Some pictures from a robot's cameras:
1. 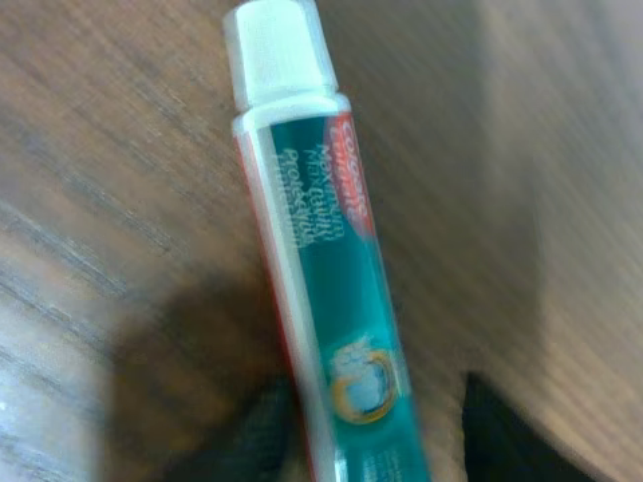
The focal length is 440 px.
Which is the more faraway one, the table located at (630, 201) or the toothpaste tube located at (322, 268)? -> The table
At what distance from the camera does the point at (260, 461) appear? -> 0.080 m
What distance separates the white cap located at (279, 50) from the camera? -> 0.088 m
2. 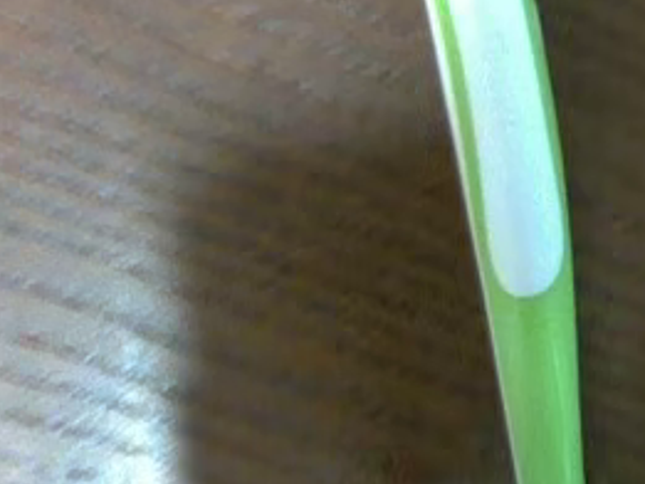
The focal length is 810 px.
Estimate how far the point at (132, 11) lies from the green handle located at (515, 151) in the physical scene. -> 0.041 m
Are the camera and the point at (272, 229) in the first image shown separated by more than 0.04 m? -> Yep
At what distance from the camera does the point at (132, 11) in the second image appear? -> 0.087 m
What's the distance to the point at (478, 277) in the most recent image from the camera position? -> 0.088 m
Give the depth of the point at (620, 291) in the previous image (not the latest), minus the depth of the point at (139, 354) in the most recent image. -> 0.046 m
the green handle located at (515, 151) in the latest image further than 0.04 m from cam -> Yep
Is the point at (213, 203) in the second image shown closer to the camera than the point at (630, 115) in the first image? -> Yep
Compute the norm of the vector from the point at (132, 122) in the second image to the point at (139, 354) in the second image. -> 0.025 m
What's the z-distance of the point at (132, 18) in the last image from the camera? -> 0.088 m
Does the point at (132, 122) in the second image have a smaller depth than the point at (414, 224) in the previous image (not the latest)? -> Yep
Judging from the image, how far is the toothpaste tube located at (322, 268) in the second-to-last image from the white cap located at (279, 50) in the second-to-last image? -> 0.045 m
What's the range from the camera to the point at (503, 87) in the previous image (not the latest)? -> 0.121 m
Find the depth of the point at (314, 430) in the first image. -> 0.088 m
